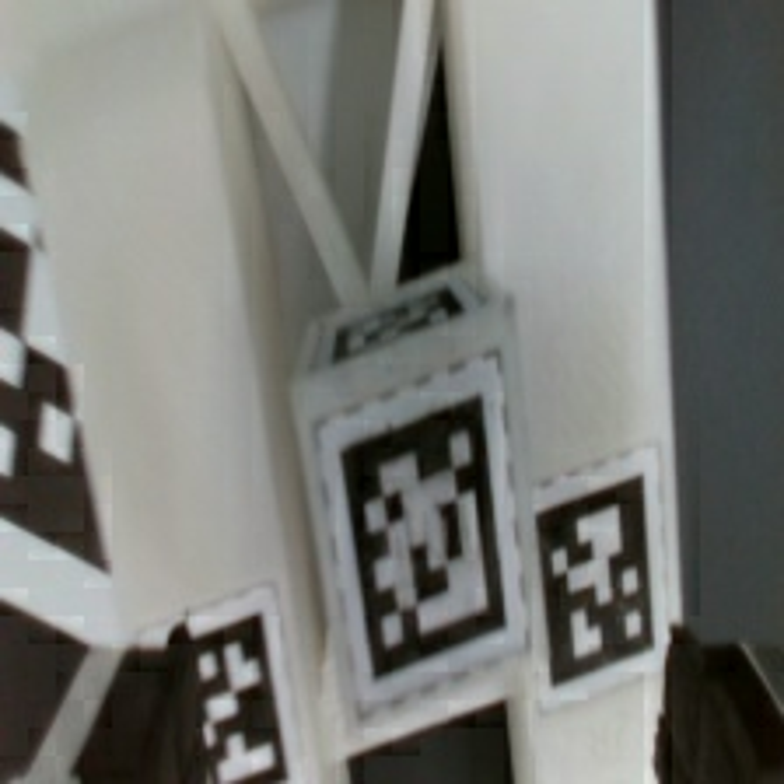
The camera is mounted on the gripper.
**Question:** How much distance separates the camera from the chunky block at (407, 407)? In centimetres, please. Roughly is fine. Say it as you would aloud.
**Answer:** Eight centimetres

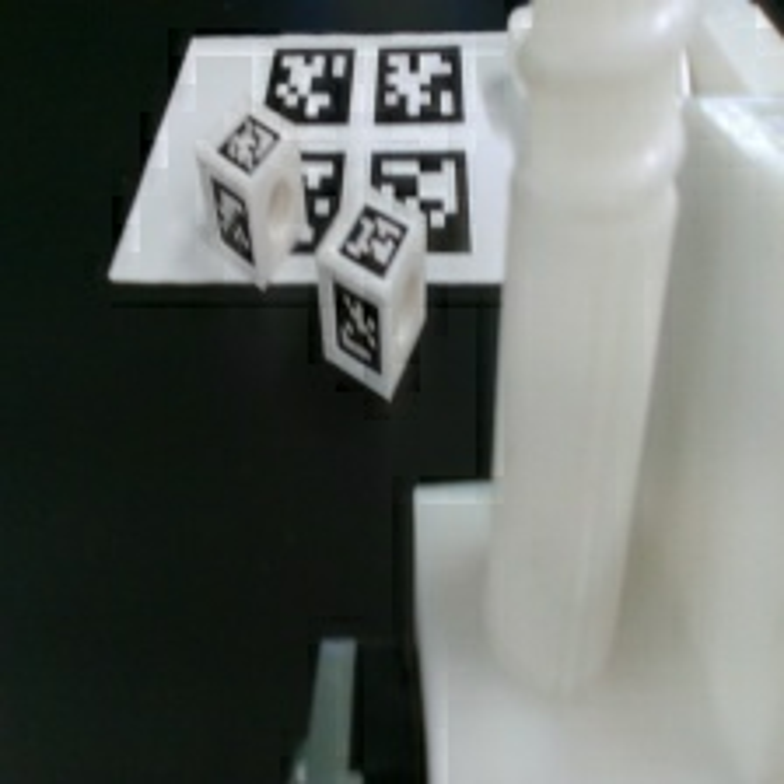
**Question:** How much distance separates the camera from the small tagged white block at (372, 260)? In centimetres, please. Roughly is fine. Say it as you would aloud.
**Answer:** Twenty centimetres

